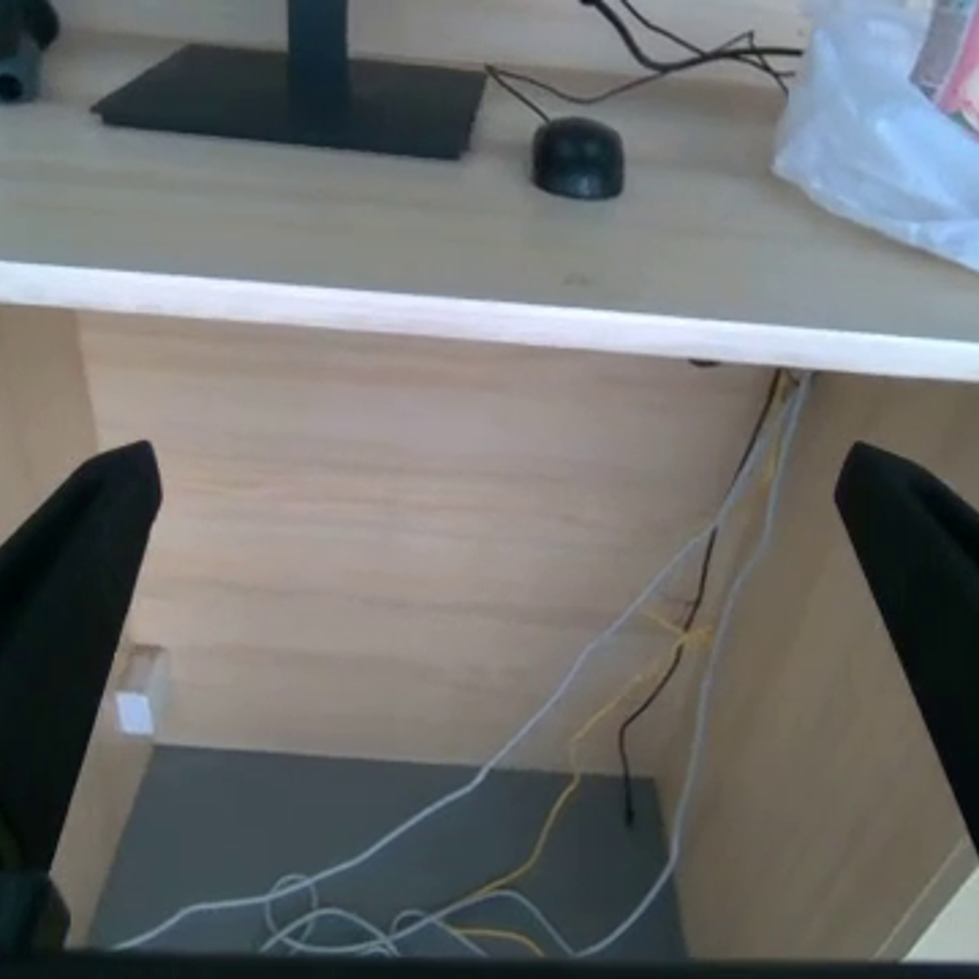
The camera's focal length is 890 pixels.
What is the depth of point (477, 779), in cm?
114.6
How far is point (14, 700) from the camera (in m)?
0.08
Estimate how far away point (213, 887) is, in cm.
105.5
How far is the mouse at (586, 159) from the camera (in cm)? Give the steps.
Real span: about 4.7 cm
Opposite edges: (534, 159), (624, 159)
Span in pixels = 624 - 534 = 90 px
Distance from the camera = focal length * real span / span in pixels = 890 * 4.7 / 90 = 46.5 cm
